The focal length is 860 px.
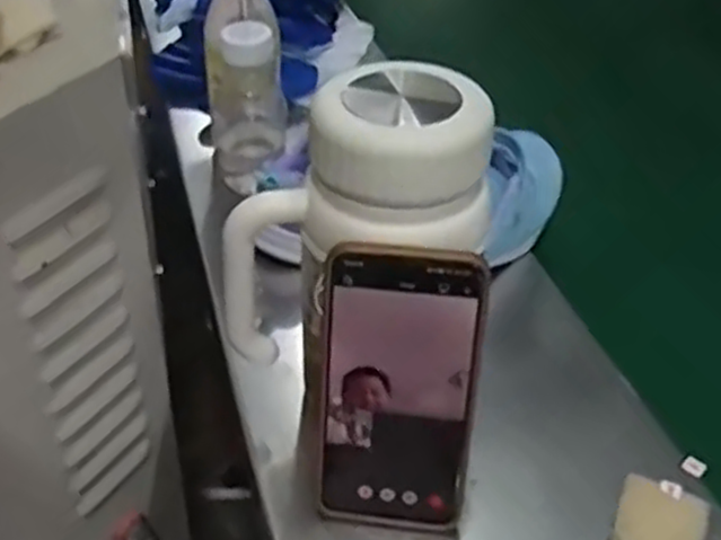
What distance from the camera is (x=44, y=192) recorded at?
19.52 inches

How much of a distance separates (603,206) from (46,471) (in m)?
0.577

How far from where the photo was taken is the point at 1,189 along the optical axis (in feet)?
1.535

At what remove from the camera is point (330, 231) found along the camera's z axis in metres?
0.423

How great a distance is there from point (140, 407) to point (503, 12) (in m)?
1.029

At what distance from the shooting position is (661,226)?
0.879m

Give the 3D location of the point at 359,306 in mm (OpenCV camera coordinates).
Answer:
(-1, 17, 415)

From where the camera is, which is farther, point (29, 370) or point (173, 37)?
point (173, 37)

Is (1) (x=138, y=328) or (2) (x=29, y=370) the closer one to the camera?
(2) (x=29, y=370)

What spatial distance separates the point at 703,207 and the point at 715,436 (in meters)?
0.225

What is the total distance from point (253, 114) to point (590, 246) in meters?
0.380

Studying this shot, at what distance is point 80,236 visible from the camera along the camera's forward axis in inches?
21.11

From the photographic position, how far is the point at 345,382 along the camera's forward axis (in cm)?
43.4

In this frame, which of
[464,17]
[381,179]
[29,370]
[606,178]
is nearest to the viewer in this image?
[381,179]

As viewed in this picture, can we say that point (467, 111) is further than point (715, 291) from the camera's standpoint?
No

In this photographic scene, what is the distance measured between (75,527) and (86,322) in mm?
193

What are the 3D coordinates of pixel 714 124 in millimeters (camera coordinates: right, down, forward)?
(336, -140, 848)

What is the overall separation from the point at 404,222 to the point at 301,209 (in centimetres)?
5.4

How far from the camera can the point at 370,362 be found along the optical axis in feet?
1.400

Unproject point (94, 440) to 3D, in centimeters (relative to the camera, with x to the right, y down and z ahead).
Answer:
(-20.0, 12.8, 63.5)

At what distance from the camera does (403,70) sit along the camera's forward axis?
422 millimetres

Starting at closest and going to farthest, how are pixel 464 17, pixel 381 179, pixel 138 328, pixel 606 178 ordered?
1. pixel 381 179
2. pixel 138 328
3. pixel 606 178
4. pixel 464 17

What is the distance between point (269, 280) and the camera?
25.36 inches
